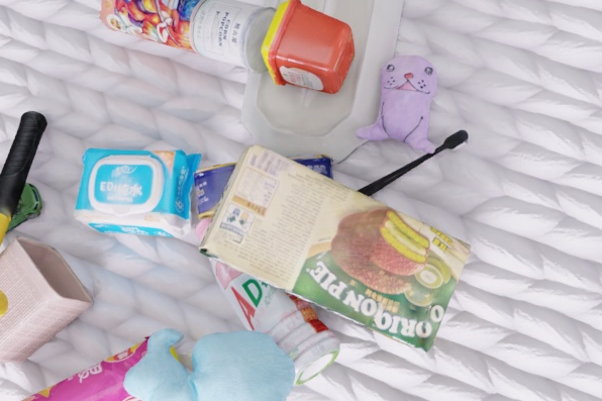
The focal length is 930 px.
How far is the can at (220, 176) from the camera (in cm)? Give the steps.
Opposite edges: (191, 204), (330, 158)
True span ≈ 15.0 cm
Span in the image = √((330 − 191)² + (204 − 158)²) = 146 px
Depth = focal length × true span ÷ span in the image = 930 × 15.0 ÷ 146 = 95.5 cm
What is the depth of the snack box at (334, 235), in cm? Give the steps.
Opposite edges: (223, 194), (451, 299)
True span ≈ 24.1 cm
Span in the image = √((451 − 223)² + (299 − 194)²) = 251 px
Depth = focal length × true span ÷ span in the image = 930 × 24.1 ÷ 251 = 89.3 cm
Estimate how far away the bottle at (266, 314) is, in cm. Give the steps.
Opposite edges: (213, 259), (317, 376)
True span ≈ 16.1 cm
Span in the image = √((317 − 213)² + (376 − 259)²) = 157 px
Depth = focal length × true span ÷ span in the image = 930 × 16.1 ÷ 157 = 95.4 cm
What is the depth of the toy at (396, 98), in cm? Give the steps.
Opposite edges: (414, 55), (415, 149)
True span ≈ 9.9 cm
Span in the image = √((415 − 414)² + (149 − 55)²) = 94 px
Depth = focal length × true span ÷ span in the image = 930 × 9.9 ÷ 94 = 97.9 cm
